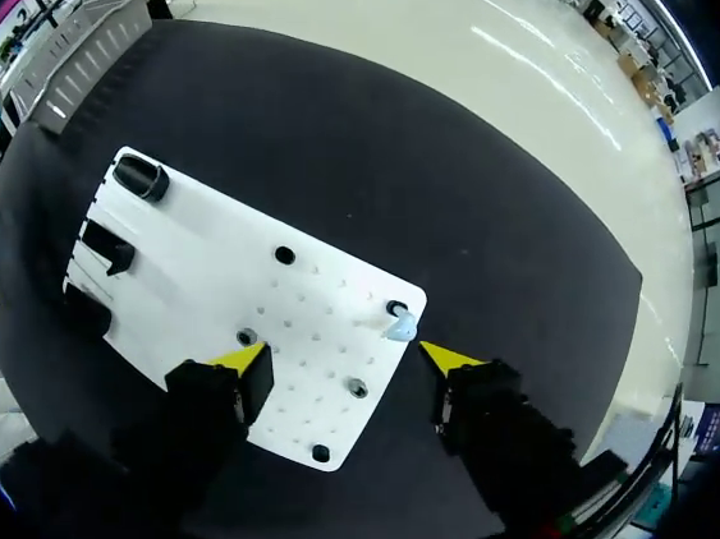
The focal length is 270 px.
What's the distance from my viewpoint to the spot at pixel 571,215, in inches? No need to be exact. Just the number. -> 9
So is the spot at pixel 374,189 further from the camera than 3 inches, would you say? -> Yes
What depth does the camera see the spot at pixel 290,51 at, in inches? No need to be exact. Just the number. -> 8
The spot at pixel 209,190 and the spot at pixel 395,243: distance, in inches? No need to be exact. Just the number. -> 6
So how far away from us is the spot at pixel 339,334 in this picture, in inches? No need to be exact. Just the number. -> 7
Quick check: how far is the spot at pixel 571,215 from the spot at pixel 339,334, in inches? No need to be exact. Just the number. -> 11
